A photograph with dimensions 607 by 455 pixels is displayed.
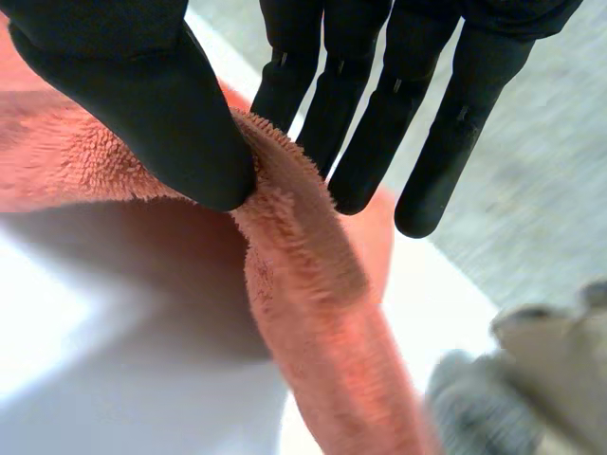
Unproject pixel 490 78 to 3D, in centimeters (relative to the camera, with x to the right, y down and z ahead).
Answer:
(5.3, -4.1, 10.4)

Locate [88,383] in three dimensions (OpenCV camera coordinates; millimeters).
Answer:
(-82, 62, 143)

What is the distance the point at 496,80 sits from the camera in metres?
0.104

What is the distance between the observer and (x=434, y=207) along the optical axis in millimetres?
119

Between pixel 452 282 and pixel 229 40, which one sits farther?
pixel 229 40

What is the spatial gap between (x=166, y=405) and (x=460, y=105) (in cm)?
16.0

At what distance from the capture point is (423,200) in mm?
118

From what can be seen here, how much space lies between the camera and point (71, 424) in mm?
132

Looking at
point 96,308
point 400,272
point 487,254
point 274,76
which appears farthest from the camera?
point 487,254

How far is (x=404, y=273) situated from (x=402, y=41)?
0.358 metres

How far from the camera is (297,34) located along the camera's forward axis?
0.396 ft

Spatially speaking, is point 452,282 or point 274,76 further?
point 452,282

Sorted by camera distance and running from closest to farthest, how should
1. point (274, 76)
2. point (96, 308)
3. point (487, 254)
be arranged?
1. point (274, 76)
2. point (96, 308)
3. point (487, 254)

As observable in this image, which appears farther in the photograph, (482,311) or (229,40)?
(229,40)

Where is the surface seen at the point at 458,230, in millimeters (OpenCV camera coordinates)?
(245, 10, 577)

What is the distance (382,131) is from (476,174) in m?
0.483

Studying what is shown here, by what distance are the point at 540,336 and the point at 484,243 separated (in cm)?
40.0

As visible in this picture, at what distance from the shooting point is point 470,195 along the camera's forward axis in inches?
22.03

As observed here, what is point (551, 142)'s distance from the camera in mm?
502

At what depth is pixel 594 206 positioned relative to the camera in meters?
0.497

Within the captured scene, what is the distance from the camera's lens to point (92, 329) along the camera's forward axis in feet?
0.518

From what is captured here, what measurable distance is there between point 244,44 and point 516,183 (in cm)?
50.6

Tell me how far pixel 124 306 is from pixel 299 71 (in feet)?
0.425
